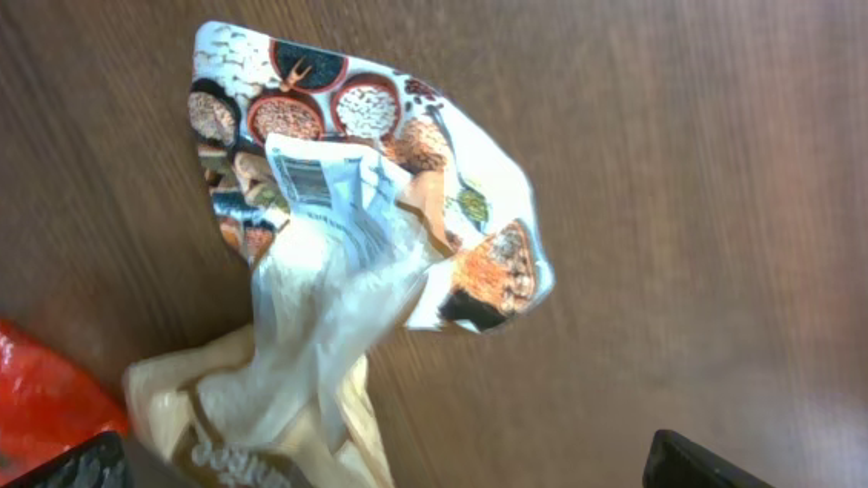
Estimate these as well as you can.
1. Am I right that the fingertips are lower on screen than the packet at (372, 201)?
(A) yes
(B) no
A
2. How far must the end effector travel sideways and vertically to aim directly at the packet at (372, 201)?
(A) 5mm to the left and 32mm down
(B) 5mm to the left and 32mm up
B
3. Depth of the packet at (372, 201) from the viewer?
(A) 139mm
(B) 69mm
A
